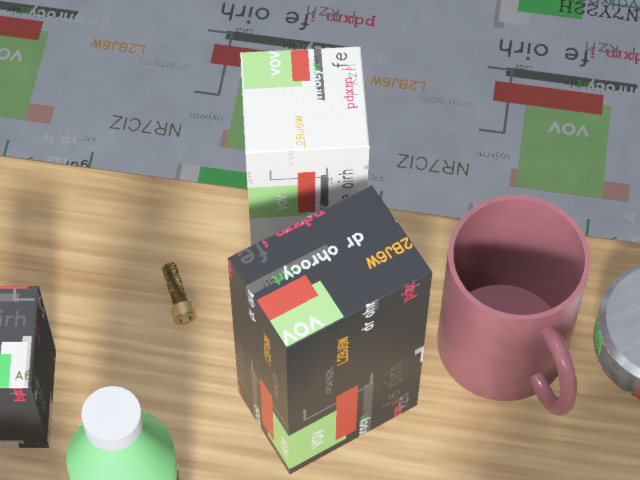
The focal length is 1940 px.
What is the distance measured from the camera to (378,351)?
1.086m

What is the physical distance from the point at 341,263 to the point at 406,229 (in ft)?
0.711

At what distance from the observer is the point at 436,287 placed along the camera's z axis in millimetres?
1230

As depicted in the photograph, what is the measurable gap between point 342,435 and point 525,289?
0.158 m

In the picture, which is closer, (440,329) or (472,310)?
(472,310)

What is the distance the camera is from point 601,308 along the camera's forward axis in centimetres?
118.7

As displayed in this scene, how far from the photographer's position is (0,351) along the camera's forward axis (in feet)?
3.640

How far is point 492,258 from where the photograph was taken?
1194 mm

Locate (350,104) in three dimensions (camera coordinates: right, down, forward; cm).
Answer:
(1.7, -7.4, 106.1)

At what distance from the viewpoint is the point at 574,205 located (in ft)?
6.909

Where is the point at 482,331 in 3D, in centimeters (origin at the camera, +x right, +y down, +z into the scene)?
(9.4, 5.3, 112.0)

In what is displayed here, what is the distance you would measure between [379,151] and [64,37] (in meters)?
0.388

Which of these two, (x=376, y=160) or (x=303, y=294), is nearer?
(x=303, y=294)

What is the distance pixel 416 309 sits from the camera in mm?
1067

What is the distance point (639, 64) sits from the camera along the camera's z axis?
7.203 ft

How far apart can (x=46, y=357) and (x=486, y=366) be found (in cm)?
26.3

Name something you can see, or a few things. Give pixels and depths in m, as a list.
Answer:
- mug (515, 278): 1.217 m
- box (25, 368): 1.104 m

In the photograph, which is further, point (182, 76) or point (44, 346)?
point (182, 76)
